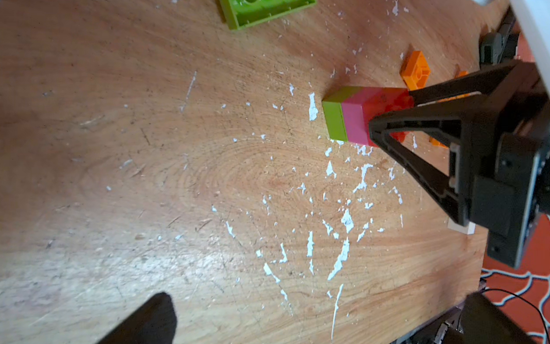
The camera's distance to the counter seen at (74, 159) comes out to 141 millimetres.
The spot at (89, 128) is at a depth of 142 millimetres.
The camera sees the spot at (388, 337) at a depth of 375 millimetres.
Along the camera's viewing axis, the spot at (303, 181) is 229 millimetres out.
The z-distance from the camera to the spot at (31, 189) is 135 millimetres.
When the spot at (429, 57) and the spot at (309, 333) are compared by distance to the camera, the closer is the spot at (309, 333).
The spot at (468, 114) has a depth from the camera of 137 millimetres.
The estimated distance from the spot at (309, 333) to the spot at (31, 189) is 225 millimetres.
